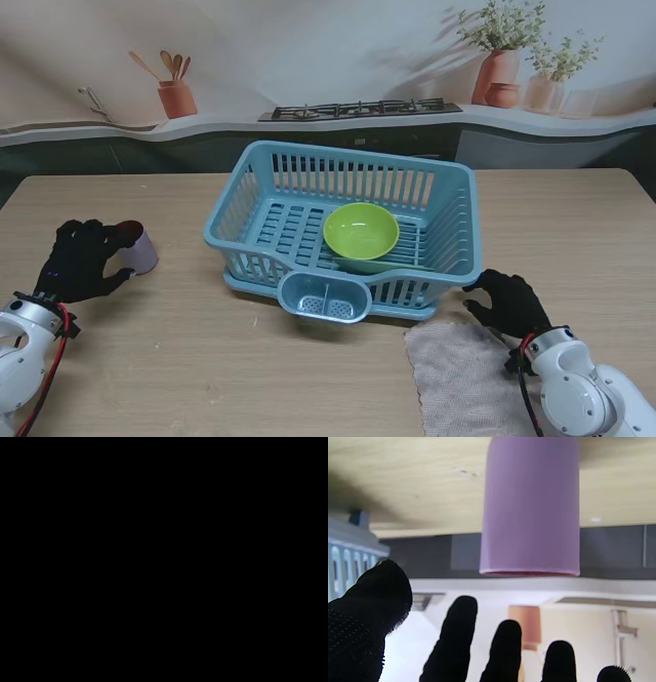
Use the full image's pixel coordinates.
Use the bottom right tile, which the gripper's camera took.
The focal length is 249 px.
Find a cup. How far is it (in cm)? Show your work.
Position in the image: (529, 501)
Edge pixels: (484, 500), (578, 500)
Size in the image = 578 - 484 = 94 px
Actual size ≈ 6.0 cm
Distance from the camera = focal length * actual size / size in the image = 249 * 6.0 / 94 = 15.9 cm
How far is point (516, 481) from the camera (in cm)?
14.9
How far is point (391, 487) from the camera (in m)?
0.285
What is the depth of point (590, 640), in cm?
43.5
